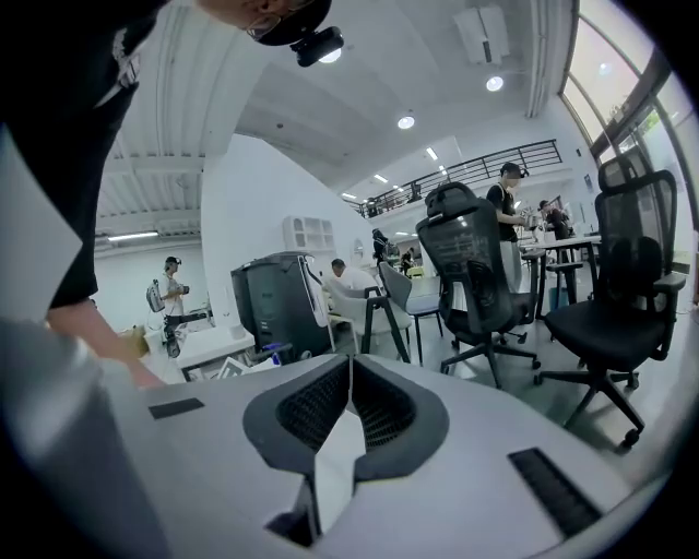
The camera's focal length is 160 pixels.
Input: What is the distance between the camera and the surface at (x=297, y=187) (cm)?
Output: 316.4 cm
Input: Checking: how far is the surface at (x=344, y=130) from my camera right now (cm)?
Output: 460.2 cm
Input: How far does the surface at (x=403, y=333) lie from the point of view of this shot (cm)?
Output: 167.3 cm
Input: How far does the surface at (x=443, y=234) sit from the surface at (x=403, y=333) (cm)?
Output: 121.4 cm
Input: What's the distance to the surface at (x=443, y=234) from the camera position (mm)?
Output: 803 mm
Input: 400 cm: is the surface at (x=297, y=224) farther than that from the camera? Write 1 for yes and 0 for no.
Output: 0
